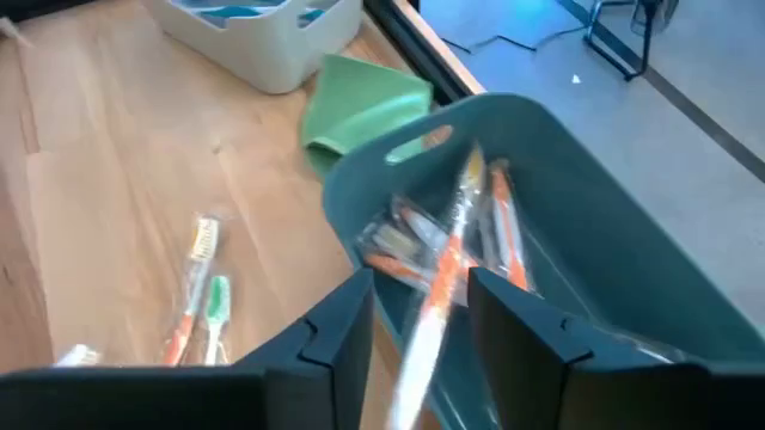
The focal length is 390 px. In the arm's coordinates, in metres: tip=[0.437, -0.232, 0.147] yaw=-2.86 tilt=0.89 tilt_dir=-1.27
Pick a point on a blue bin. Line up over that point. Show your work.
Blue bin: at (622, 239)
Where the gripper would land: (415, 346)
Error right in the picture: about 0.115 m
Error up in the picture: about 0.056 m
Picture right, in the arm's axes = (cos(yaw), sin(yaw)) = (cos(-2.86), sin(-2.86)) = (-0.961, -0.278)
Picture up, in the arm's axes = (-sin(yaw), cos(yaw)) = (0.278, -0.961)
Move = error right * picture right + error up * picture up = 0.115 * (-0.961, -0.278) + 0.056 * (0.278, -0.961) = (-0.095, -0.086) m
New position = tip + move = (0.437, -0.232) + (-0.095, -0.086) = (0.342, -0.318) m
Length of the move = sqrt((-0.095)^2 + (-0.086)^2) = 0.128 m
Lined up to begin with (within 0.02 m)? 0.128 >= 0.02, so no
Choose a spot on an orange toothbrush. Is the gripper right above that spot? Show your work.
Orange toothbrush: at (436, 298)
Where the gripper would land: (415, 346)
Error right in the picture: about 0.012 m
Error up in the picture: about 0.026 m
Picture right, in the arm's axes = (cos(yaw), sin(yaw)) = (cos(-2.86), sin(-2.86)) = (-0.961, -0.278)
Picture up, in the arm's axes = (-sin(yaw), cos(yaw)) = (0.278, -0.961)
Move = error right * picture right + error up * picture up = 0.012 * (-0.961, -0.278) + 0.026 * (0.278, -0.961) = (-0.004, -0.028) m
New position = tip + move = (0.437, -0.232) + (-0.004, -0.028) = (0.433, -0.260) m
Length of the move = sqrt((-0.004)^2 + (-0.028)^2) = 0.028 m
Lined up (within 0.02 m)? 0.028 >= 0.02, so no
